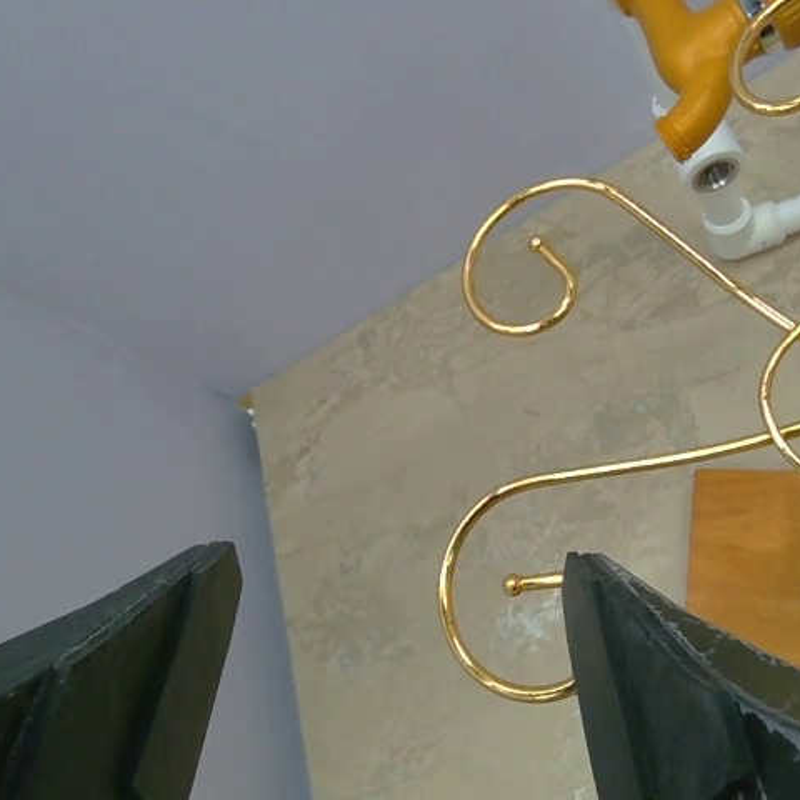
**Question:** Imagine wiping the image blank with a sideways stroke beginning at the right border. Does the orange tap at (692, 37) vanish ahead of the centre point?
**Answer:** Yes.

**Question:** Would a small leftward step of the gripper, as seen by the wrist camera, shrink its side-to-side gap to the orange tap at (692, 37)?
**Answer:** No.

